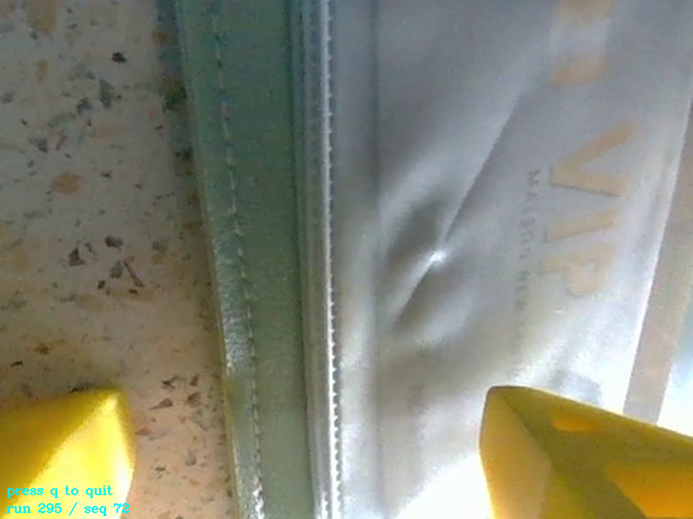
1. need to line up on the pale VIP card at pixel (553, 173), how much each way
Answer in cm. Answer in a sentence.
The offset is 3.4 centimetres right and 3.2 centimetres up.
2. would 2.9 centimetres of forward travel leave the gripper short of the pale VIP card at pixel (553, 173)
no
